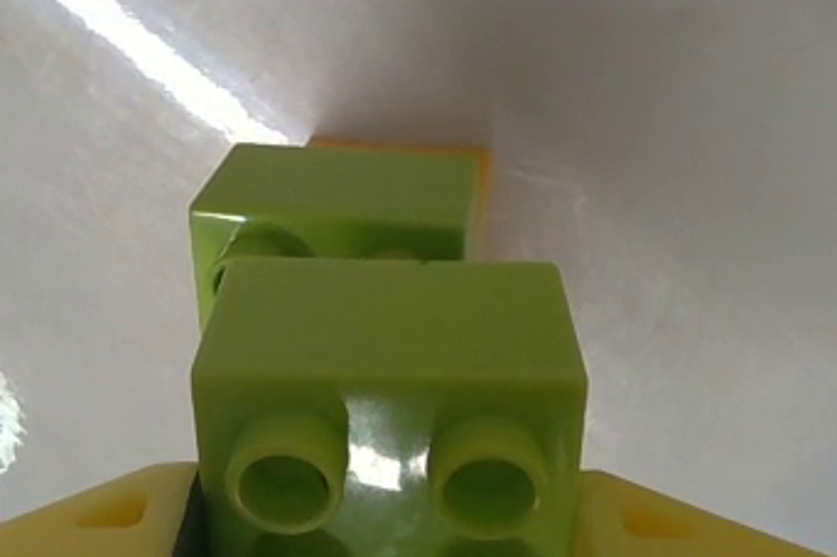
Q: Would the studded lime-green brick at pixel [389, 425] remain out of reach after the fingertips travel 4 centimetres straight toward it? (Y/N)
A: N
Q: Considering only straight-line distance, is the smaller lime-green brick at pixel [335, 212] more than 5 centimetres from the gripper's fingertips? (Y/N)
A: N
